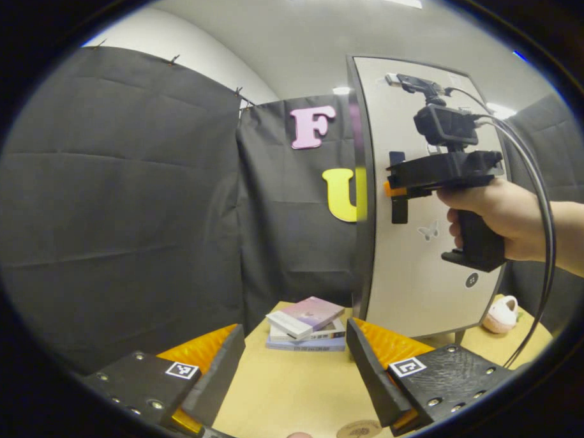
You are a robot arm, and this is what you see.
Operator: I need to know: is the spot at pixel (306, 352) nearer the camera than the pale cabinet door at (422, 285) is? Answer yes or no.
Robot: no
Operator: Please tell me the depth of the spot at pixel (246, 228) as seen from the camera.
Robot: approx. 1.137 meters
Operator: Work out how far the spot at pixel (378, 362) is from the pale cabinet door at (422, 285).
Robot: approx. 0.417 meters
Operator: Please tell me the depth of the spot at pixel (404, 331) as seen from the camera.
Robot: approx. 0.401 meters
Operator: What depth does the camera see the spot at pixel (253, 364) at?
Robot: approx. 0.491 meters
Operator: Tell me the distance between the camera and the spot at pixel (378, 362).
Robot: approx. 0.072 meters
